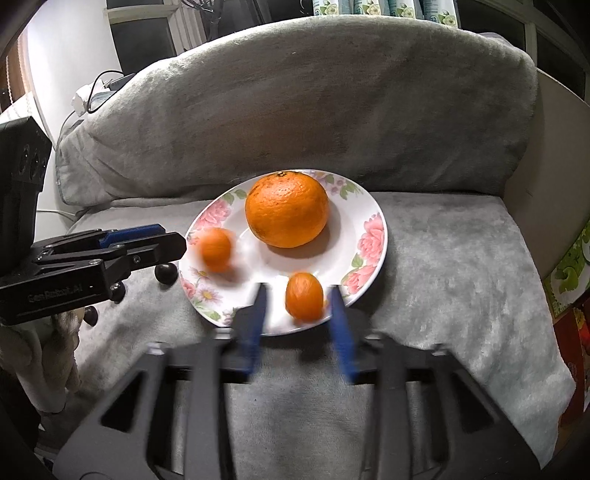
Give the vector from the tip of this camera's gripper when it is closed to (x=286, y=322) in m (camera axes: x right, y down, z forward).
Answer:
(-0.007, 0.019, 0.005)

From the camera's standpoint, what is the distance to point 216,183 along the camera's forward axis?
0.900 feet

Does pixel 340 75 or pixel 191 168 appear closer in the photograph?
pixel 340 75

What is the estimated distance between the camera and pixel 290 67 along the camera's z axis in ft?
0.537

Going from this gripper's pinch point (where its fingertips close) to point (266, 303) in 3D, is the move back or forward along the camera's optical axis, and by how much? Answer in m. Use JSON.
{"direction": "back", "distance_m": 0.027}

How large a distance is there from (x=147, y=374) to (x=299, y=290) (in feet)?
0.268

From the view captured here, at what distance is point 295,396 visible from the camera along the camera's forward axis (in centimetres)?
12.0

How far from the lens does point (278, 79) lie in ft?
0.568

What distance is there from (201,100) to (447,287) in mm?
285

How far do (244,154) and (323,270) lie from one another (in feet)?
0.494

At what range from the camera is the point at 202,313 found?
14.2 cm

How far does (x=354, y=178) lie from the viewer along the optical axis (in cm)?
23.8

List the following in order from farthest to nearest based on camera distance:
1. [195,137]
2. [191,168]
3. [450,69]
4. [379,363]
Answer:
[191,168] → [195,137] → [450,69] → [379,363]

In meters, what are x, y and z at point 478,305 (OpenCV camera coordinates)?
(0.145, 0.058, 0.131)

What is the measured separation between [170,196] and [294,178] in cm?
23.9

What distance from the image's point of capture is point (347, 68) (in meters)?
0.158

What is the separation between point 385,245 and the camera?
15.4cm

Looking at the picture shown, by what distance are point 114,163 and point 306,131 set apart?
1.018ft

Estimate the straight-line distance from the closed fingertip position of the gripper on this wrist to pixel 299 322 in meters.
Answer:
0.017

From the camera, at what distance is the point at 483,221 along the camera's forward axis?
0.182 metres

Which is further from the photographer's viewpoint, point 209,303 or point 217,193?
point 217,193

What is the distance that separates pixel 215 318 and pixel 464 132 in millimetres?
278

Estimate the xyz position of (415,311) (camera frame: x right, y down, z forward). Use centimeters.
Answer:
(8.8, 5.8, 14.5)

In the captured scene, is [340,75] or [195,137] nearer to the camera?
[340,75]

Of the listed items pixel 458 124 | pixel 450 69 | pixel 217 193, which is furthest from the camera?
pixel 217 193

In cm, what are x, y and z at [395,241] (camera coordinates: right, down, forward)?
(8.9, 0.7, 19.3)

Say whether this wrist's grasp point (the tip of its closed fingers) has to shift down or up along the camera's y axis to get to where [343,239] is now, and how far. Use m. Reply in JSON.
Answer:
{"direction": "up", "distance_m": 0.031}
